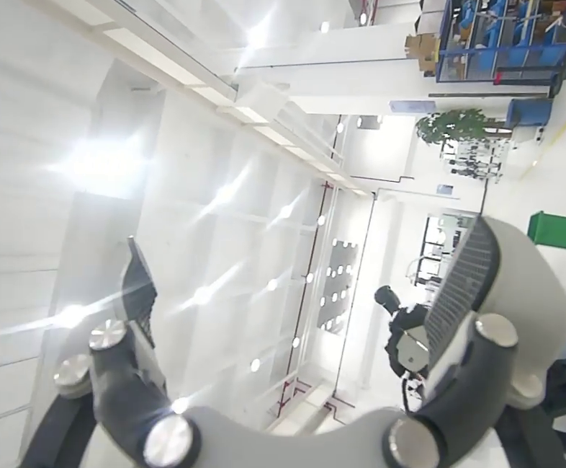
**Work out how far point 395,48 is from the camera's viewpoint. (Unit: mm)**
5035 millimetres

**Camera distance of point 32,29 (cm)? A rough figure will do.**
373 centimetres

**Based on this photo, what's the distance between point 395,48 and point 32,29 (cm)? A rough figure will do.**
502 centimetres

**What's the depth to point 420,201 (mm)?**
7737 millimetres

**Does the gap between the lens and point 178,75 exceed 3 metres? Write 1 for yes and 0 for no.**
1

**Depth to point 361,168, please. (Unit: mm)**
8241 millimetres

